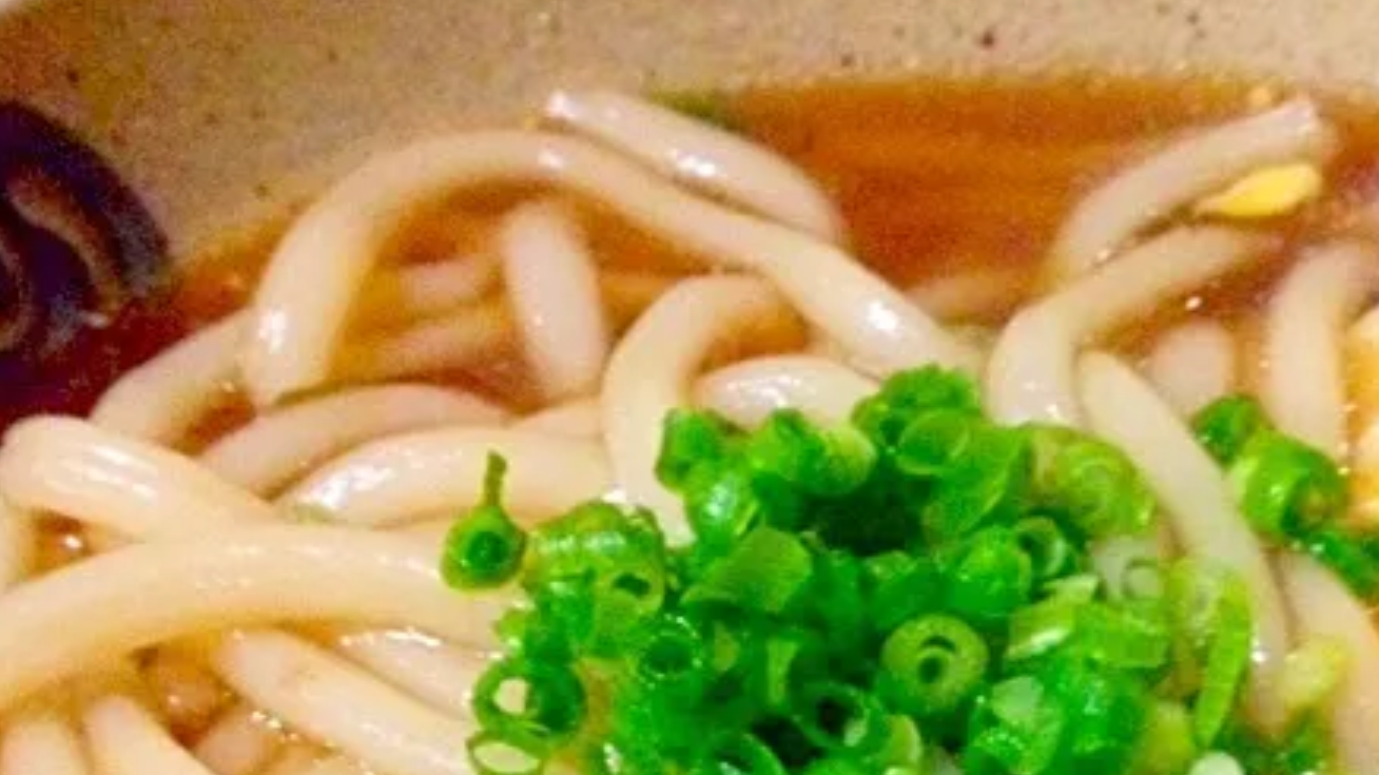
1. what is the distance from camera to the spot at pixel (368, 229) minus the distance to the spot at pixel (656, 773)
Use centimeters.
Approximately 5.3 cm.
2. what is the distance from camera to the spot at pixel (665, 213) minus the distance to the scallion garnish seen at (893, 729)
Use centimeters.
Approximately 5.9 cm.
3. I want to know how far the spot at pixel (140, 20) is from the camera. Use centimeters.
Approximately 28.2 cm.
